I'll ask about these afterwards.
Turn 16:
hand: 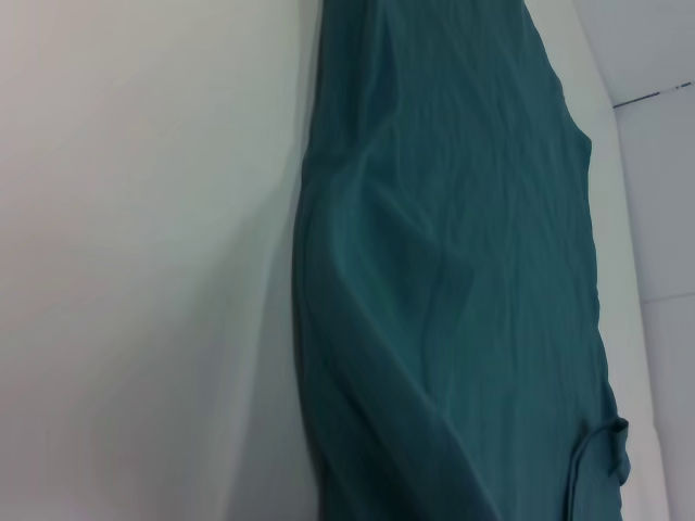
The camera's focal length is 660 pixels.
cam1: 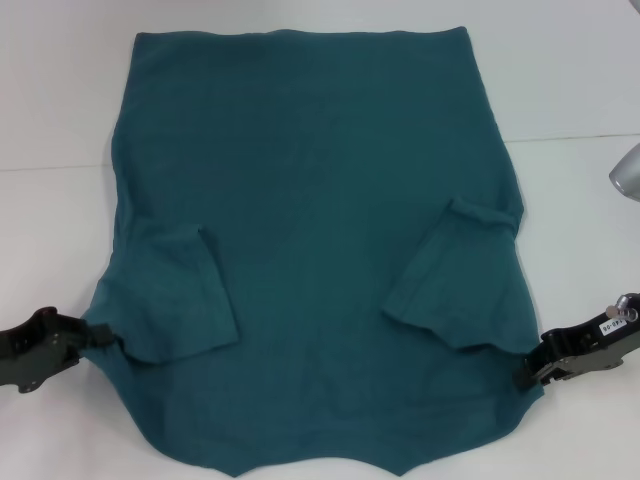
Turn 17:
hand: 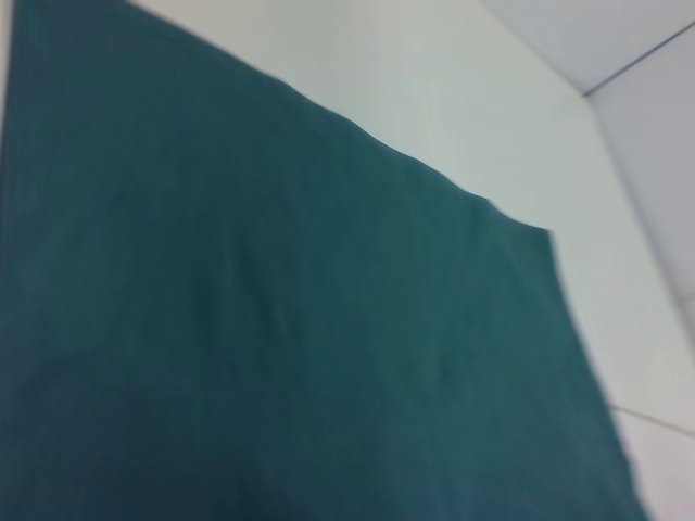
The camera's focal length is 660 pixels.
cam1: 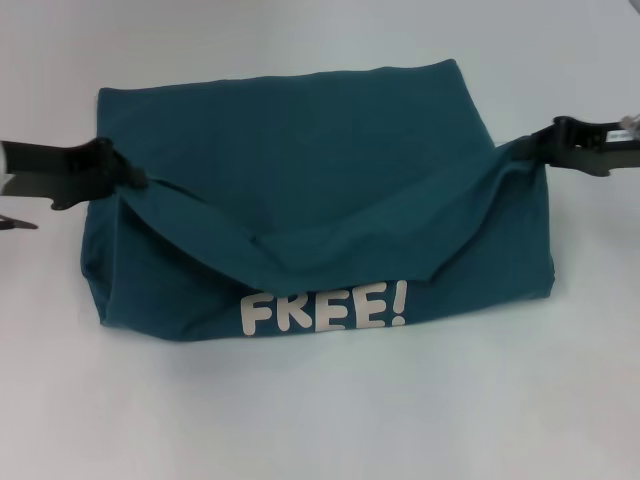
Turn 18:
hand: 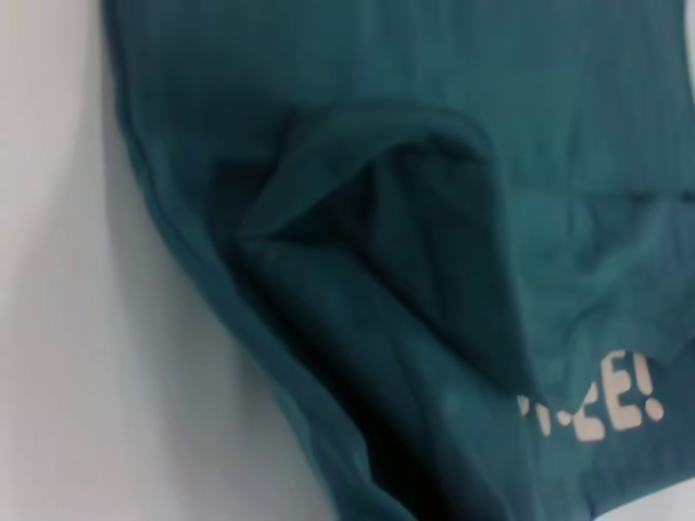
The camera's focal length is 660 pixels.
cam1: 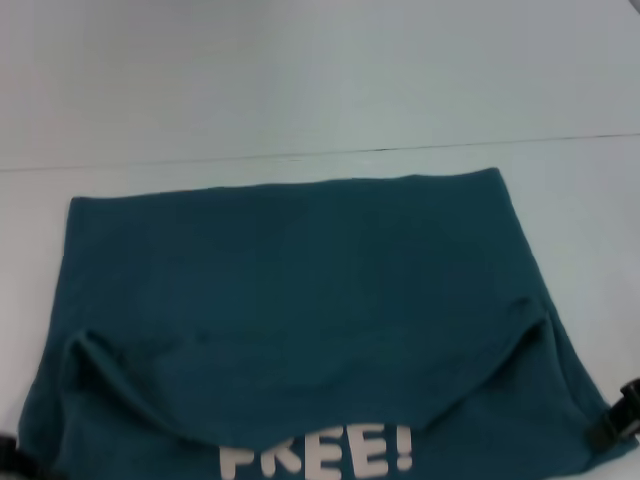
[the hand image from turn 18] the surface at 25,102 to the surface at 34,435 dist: 3.4 inches
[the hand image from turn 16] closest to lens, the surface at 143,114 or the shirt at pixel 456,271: the surface at 143,114
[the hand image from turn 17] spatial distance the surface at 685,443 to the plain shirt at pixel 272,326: 21.3 inches
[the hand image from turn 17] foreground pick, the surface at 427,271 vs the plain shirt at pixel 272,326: the plain shirt at pixel 272,326
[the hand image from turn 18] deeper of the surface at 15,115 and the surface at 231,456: the surface at 231,456
